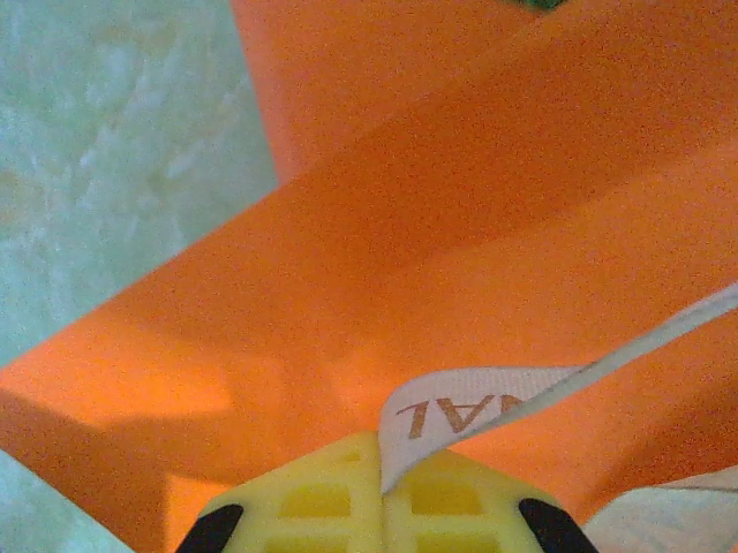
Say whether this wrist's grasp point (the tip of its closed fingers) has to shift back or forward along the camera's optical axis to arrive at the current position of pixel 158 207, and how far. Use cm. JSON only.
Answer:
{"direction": "forward", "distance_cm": 12.6}

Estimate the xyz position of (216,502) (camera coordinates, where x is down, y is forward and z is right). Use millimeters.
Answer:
(33, 64, -23)

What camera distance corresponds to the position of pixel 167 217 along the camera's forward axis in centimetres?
21.7

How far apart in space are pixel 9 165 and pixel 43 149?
41 millimetres

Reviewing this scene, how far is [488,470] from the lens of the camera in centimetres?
7.2

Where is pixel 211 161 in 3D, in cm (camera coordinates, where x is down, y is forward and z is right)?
(-5.1, 19.6, -7.0)

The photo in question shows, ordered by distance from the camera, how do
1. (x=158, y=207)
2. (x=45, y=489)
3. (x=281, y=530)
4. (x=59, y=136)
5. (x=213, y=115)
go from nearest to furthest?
1. (x=281, y=530)
2. (x=213, y=115)
3. (x=158, y=207)
4. (x=59, y=136)
5. (x=45, y=489)

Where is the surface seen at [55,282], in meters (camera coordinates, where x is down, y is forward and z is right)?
(0.004, 0.281, -0.200)

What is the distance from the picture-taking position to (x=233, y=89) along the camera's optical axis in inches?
7.13

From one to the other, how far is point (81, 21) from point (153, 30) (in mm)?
52

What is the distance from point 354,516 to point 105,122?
0.236 metres

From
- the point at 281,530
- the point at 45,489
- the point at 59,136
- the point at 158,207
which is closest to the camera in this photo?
the point at 281,530

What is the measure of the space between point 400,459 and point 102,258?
0.240 metres

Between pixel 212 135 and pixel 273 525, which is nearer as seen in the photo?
pixel 273 525

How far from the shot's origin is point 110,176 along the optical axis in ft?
0.757

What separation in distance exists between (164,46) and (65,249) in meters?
0.146

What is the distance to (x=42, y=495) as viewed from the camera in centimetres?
37.1

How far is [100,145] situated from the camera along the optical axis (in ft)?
0.751

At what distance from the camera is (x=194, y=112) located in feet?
0.637

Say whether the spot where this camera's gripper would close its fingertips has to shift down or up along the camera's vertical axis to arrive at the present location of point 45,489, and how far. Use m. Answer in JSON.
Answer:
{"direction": "down", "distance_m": 0.138}

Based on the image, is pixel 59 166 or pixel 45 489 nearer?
pixel 59 166

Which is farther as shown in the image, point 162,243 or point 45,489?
point 45,489

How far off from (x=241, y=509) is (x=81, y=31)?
248 millimetres

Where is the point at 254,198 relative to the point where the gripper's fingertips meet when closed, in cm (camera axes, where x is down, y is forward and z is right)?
(-7.0, 9.7, -5.2)

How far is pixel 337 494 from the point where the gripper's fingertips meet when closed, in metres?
0.023

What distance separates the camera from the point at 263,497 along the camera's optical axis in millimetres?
66

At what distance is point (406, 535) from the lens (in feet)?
0.185
